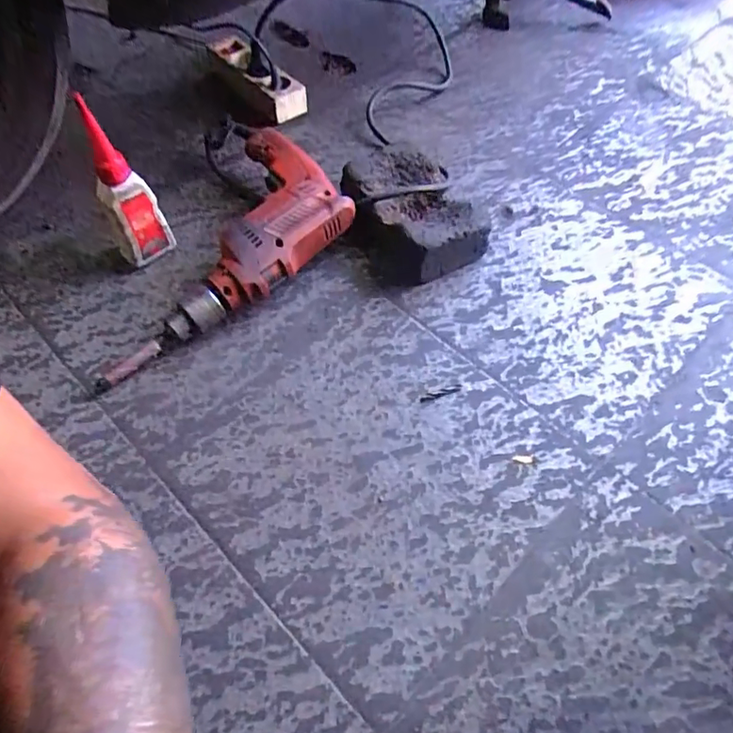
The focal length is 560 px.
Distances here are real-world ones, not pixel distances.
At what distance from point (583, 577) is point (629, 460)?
4.80 inches

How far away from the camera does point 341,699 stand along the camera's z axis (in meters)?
0.41

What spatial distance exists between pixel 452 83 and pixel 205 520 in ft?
2.40

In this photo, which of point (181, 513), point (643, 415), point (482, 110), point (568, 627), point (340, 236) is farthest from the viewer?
point (482, 110)

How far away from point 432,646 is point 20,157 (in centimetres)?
64.5

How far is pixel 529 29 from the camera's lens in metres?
0.91

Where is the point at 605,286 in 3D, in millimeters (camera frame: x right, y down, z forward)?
(271, -90, 633)

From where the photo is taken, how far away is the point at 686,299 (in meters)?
0.62

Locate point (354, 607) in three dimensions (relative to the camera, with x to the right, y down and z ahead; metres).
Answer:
(-0.009, 0.194, 0.449)

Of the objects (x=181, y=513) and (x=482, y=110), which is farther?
(x=482, y=110)

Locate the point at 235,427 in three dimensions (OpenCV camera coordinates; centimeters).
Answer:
(-12.6, 5.8, 53.4)

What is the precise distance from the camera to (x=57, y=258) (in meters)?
0.66

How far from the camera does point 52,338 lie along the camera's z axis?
0.59 metres

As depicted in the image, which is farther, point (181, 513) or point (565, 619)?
point (181, 513)

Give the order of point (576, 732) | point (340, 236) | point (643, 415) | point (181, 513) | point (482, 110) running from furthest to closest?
point (482, 110) > point (340, 236) > point (643, 415) > point (181, 513) > point (576, 732)

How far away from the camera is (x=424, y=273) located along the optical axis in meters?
0.63

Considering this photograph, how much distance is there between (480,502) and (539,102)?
0.62 m

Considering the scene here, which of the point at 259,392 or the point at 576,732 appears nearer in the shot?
the point at 576,732

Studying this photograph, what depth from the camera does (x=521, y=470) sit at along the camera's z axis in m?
0.51

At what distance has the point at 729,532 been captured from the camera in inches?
19.01

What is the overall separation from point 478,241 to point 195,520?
1.333 feet

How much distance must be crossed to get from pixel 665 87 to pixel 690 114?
6.6 centimetres

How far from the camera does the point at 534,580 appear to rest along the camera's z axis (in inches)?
18.10
